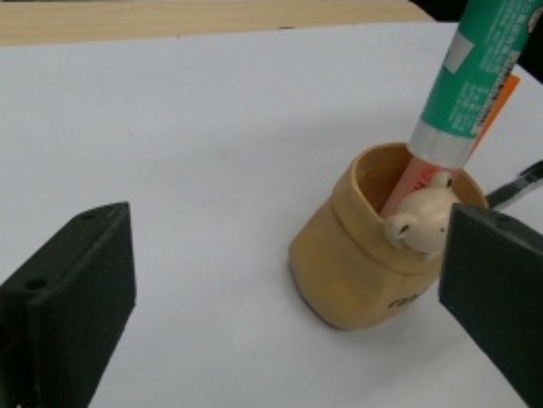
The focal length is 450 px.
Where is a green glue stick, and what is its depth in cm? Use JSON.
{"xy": [506, 1], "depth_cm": 15.6}
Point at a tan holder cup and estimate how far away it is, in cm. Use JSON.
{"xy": [361, 276], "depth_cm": 21.6}
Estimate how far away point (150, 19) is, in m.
0.429
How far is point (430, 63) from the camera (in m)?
0.475
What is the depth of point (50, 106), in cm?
29.9
